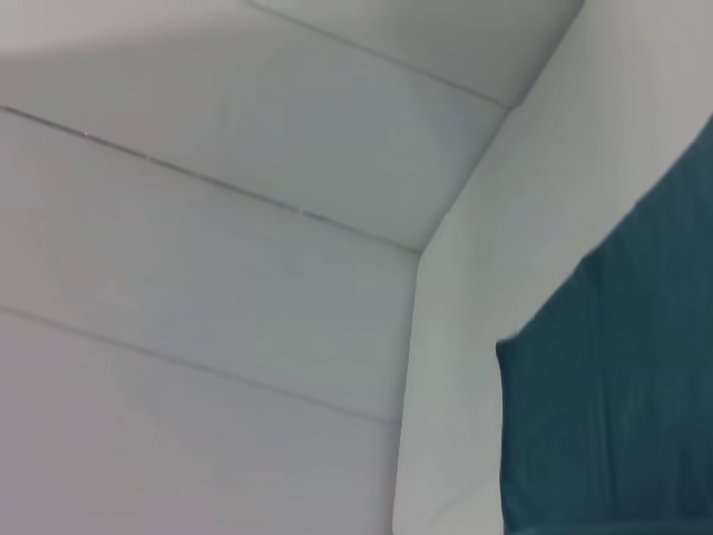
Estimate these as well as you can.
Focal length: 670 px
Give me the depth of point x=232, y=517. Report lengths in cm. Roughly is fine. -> about 100 centimetres
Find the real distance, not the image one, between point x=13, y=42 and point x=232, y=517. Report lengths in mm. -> about 883 millimetres
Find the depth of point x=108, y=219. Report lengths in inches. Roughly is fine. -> about 48 inches
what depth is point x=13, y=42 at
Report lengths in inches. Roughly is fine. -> about 47 inches
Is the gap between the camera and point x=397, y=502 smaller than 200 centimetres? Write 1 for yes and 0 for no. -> 1
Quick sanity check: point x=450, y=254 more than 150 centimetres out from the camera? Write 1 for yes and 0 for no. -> 0
